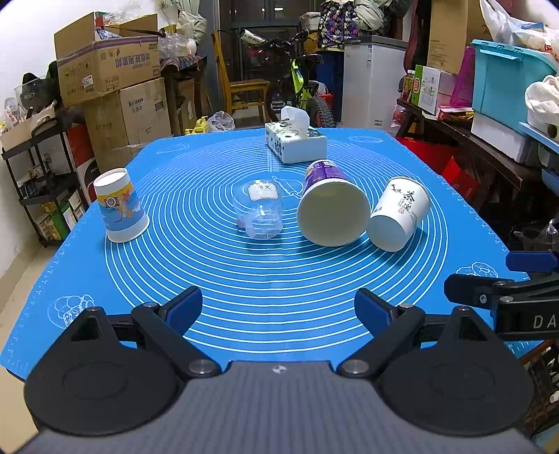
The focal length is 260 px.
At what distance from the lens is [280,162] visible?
49.4cm

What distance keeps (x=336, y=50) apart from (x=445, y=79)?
1188 millimetres

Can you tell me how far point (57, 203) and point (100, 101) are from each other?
1.522 feet

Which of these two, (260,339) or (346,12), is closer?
(260,339)

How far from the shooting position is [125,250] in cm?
29.6

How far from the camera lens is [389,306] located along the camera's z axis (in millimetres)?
104

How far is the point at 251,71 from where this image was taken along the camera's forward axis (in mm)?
2751

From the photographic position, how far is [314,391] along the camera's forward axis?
0.166 feet

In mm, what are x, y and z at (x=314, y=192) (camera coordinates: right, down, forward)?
(35, -37, 265)

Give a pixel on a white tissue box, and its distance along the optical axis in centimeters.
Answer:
(297, 141), 45.7 centimeters

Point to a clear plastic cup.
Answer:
[260, 213]

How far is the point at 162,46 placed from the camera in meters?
1.01

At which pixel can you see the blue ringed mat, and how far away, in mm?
(265,279), 261 mm

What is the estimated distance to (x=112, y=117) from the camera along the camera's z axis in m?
0.84

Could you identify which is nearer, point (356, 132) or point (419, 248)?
point (419, 248)

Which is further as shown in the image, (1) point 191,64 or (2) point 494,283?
(1) point 191,64

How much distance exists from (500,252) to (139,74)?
1330 millimetres

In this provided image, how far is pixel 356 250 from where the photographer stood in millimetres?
291

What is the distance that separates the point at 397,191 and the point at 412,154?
0.33 metres

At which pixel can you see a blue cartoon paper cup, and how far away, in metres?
(120, 206), 0.287 metres

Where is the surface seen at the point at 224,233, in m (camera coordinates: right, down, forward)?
(-0.070, 0.006, 0.321)
